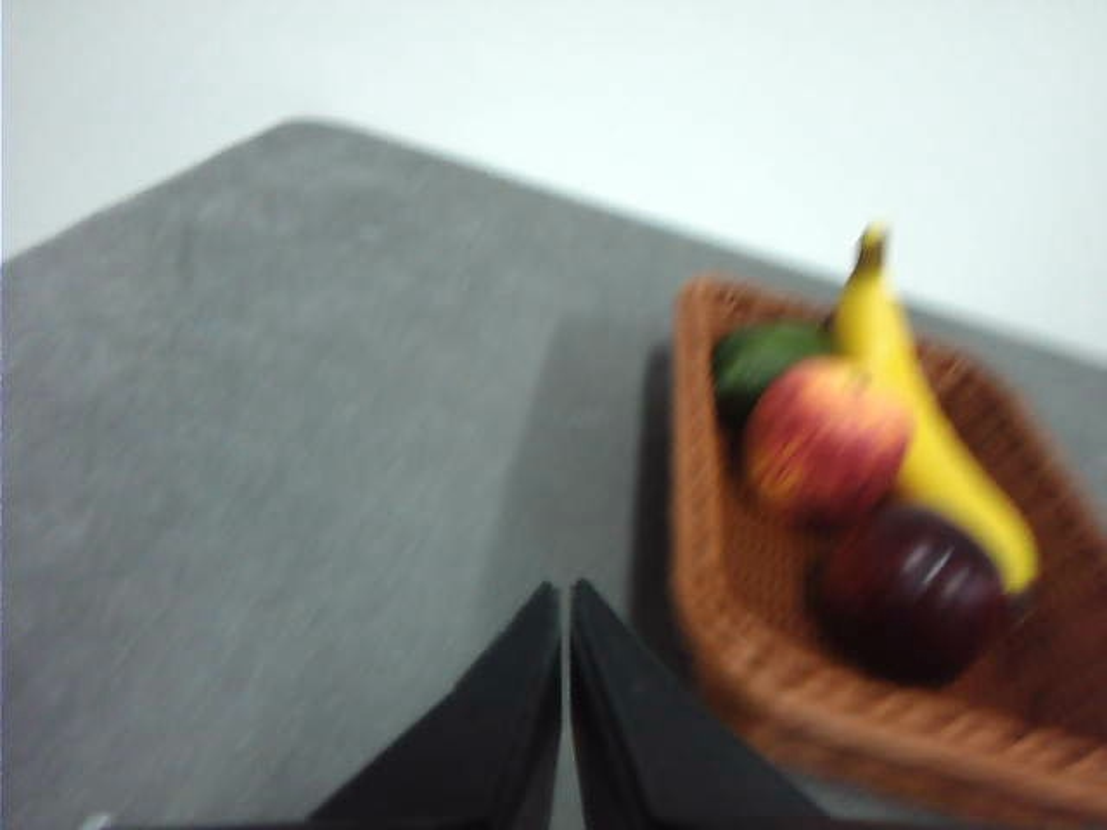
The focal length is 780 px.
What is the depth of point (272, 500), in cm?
30.3
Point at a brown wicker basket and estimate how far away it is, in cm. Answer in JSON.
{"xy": [761, 683], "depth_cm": 21.8}
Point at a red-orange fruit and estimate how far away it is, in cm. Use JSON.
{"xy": [825, 441], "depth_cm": 33.2}
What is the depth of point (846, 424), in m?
0.332
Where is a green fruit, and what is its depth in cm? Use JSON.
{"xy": [765, 358], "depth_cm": 40.1}
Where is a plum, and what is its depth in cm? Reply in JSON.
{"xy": [912, 593], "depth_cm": 26.6}
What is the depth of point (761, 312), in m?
0.456
